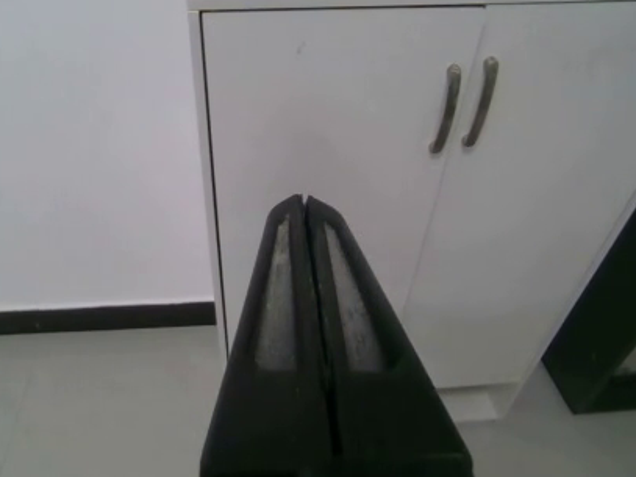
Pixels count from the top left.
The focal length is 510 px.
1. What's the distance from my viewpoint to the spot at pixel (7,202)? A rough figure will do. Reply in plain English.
The spot at pixel (7,202) lies at roughly 72cm from the camera.
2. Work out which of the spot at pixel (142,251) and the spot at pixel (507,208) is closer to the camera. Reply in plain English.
Checking the spot at pixel (142,251) against the spot at pixel (507,208), the one with less depth is the spot at pixel (507,208).
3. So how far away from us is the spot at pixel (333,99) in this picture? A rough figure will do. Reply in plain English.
From where the picture was taken, the spot at pixel (333,99) is about 42cm away.
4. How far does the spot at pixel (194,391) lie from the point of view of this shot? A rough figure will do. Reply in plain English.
The distance between the lens and the spot at pixel (194,391) is 86cm.
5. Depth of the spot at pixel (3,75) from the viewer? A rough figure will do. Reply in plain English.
Judging by eye, the spot at pixel (3,75) is 60cm from the camera.
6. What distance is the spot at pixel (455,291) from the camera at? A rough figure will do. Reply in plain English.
The camera's distance to the spot at pixel (455,291) comes out to 62cm.
